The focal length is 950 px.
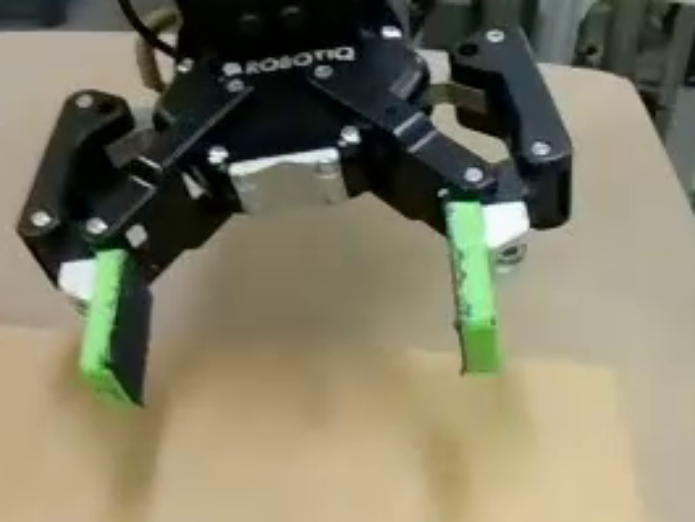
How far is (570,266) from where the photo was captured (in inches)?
21.50

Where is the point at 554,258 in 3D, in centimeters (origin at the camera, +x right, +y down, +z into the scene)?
(12.1, -0.3, 55.1)

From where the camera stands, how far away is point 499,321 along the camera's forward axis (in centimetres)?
50.3

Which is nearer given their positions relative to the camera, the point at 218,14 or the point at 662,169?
the point at 218,14

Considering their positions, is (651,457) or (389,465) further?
(651,457)

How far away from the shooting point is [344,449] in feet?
0.935

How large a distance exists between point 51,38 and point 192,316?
0.379 metres

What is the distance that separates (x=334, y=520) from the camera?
0.263m

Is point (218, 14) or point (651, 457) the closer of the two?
point (218, 14)

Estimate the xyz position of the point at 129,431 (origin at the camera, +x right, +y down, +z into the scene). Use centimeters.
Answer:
(-6.7, 5.2, 28.4)

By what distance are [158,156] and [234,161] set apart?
0.021 metres

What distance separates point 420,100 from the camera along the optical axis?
0.267 meters

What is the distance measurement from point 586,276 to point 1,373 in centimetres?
34.9

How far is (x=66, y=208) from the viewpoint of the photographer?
257 millimetres

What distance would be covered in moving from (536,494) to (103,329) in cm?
13.6

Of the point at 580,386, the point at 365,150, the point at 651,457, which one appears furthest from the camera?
the point at 651,457

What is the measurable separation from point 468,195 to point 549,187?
0.022 m

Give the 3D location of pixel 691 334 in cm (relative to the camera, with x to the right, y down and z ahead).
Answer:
(19.1, 3.7, 50.6)

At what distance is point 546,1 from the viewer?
59.49 inches

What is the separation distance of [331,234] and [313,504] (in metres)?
0.298

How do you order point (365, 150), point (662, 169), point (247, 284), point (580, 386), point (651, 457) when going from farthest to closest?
point (662, 169) > point (247, 284) > point (651, 457) > point (580, 386) > point (365, 150)

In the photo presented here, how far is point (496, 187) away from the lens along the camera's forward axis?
0.236 m

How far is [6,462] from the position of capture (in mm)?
271
